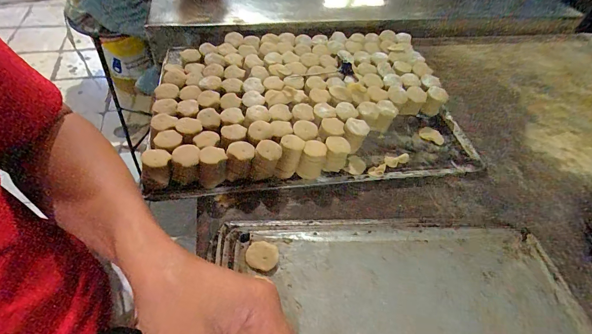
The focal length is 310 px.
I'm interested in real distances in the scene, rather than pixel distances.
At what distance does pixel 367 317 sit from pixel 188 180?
0.24m

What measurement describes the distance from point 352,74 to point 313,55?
0.258 feet

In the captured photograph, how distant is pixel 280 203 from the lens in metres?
0.37

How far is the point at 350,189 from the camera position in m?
0.39

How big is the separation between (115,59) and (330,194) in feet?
5.03

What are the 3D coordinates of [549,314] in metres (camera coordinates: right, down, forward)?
(0.242, 0.141, 0.296)

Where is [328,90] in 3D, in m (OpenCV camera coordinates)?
(0.047, -0.112, 0.450)

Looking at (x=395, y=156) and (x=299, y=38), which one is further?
(x=299, y=38)

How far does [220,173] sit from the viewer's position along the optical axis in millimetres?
360

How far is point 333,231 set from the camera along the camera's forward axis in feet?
1.09

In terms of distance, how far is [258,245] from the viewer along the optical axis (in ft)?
1.02

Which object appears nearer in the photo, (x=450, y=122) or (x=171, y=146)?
(x=171, y=146)

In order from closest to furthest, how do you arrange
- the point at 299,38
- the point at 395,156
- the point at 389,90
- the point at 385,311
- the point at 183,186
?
the point at 385,311 < the point at 183,186 < the point at 395,156 < the point at 389,90 < the point at 299,38

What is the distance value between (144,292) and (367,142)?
0.33 m

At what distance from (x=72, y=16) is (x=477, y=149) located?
112.9 centimetres

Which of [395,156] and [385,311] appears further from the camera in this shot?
[395,156]

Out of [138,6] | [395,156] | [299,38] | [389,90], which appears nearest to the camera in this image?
[395,156]

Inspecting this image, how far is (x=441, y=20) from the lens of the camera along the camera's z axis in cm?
73.4

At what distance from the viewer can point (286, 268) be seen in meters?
0.31

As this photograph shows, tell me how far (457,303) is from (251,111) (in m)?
0.32

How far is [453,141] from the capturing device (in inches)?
18.23

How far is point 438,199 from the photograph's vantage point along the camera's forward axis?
39.1cm

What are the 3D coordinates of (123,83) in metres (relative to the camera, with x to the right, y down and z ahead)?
(-0.855, -0.412, 1.502)
